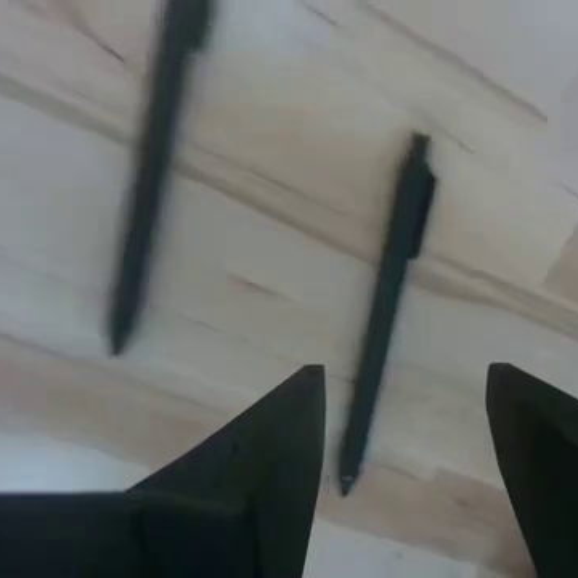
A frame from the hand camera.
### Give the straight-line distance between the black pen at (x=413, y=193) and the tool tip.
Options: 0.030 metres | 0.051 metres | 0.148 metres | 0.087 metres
0.087 metres

